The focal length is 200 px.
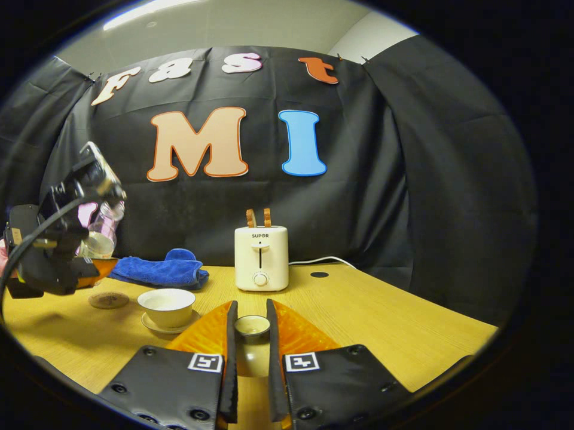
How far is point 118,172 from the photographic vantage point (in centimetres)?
55.6

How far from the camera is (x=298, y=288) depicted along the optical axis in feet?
1.52

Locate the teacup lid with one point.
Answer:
(253,325)

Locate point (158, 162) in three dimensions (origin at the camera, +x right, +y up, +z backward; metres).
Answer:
(-0.486, 0.240, -0.595)

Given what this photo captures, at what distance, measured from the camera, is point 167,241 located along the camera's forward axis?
63.0 centimetres

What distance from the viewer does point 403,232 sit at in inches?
25.85

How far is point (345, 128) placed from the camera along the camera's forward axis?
72.5cm

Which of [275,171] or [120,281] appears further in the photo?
[275,171]

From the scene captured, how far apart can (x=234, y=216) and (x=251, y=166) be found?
219 millimetres

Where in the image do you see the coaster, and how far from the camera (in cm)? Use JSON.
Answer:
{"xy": [109, 300], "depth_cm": 22.7}

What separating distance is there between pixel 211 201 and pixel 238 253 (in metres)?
0.31

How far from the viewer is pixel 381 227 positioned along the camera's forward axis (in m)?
0.68

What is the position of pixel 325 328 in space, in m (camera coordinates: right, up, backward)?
(0.069, -0.199, -0.249)

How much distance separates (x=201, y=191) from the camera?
0.64 metres

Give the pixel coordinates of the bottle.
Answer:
(101, 236)

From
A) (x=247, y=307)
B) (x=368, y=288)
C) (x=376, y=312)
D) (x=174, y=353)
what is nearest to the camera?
(x=174, y=353)

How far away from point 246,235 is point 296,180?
1.180 feet

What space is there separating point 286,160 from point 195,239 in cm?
48.4

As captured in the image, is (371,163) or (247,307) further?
(371,163)

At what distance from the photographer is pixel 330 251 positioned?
707 mm
